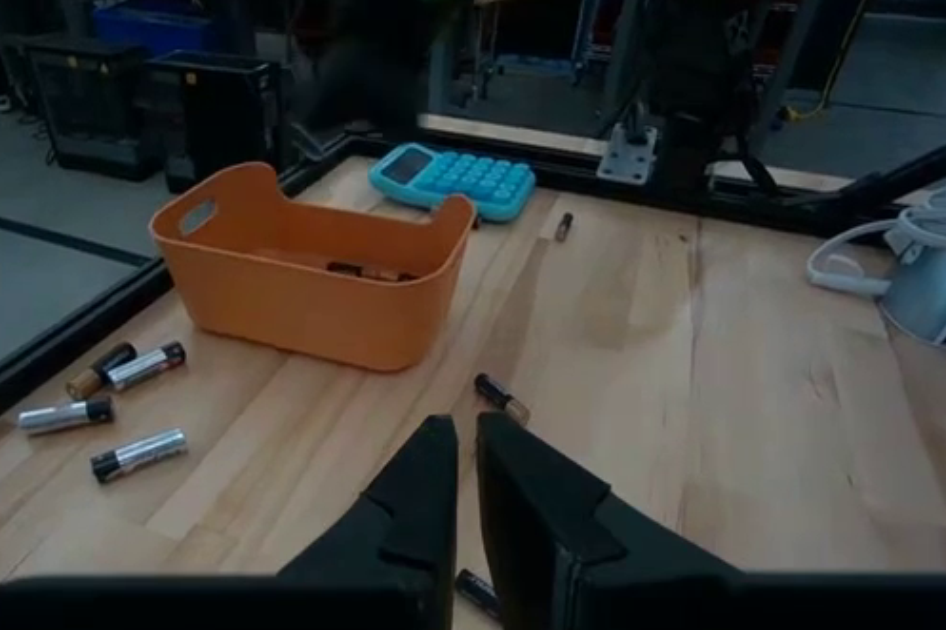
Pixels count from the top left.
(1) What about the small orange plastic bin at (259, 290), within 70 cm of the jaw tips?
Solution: yes
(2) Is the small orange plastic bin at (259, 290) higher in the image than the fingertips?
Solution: yes
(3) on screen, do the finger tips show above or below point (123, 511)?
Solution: above
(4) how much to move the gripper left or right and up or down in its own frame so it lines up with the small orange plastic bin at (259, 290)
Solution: left: 10.2 cm, down: 5.2 cm
